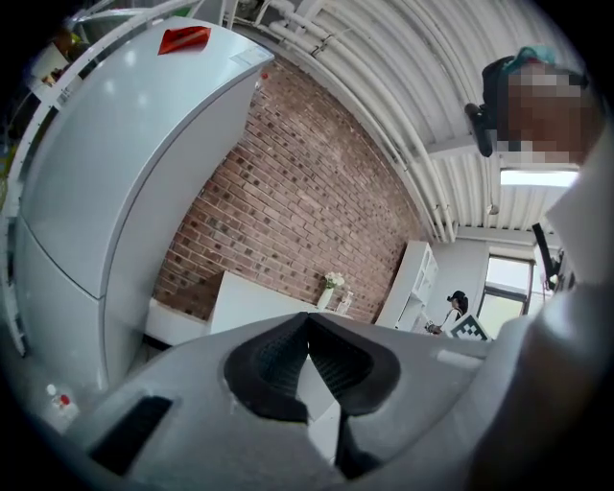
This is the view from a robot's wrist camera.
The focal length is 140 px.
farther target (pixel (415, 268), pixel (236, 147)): pixel (415, 268)
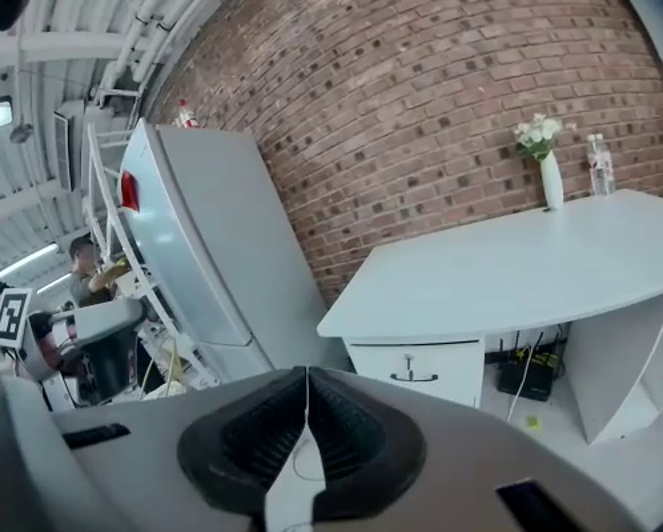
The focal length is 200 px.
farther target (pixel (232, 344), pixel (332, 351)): pixel (332, 351)
